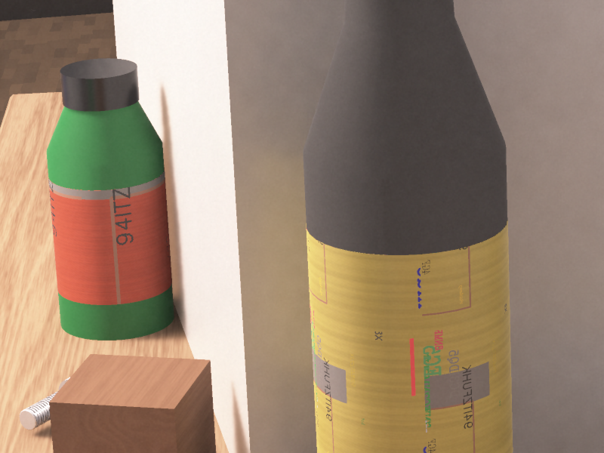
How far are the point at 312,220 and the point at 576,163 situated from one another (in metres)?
0.110

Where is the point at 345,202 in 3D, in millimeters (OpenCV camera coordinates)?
(12, -7, 722)

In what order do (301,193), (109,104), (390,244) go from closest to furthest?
(390,244), (301,193), (109,104)

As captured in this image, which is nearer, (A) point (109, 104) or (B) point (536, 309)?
(B) point (536, 309)

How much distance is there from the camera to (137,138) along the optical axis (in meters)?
0.970

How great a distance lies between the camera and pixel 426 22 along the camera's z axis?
2.346 feet

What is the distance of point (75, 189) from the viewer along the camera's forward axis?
0.969 meters

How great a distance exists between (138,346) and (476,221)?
0.282 metres

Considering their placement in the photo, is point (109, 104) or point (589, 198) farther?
point (109, 104)

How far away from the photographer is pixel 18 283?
1055mm

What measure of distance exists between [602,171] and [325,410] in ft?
0.417

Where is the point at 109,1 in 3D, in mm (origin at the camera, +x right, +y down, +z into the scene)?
(-338, -394, 4408)

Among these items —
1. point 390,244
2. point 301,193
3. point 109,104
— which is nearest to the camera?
point 390,244

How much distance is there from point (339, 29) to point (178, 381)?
0.135 metres

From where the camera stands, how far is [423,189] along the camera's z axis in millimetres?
715

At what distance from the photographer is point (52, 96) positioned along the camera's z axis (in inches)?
52.38

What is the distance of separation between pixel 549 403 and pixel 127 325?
0.217 metres

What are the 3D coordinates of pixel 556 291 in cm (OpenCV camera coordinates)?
(8.3, 2.1, 81.8)

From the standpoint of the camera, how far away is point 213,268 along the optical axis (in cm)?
87.0

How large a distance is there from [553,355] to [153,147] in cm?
21.8

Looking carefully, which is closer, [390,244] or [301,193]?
[390,244]

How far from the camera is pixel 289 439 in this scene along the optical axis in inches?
32.20

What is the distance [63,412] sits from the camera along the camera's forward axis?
0.818 m
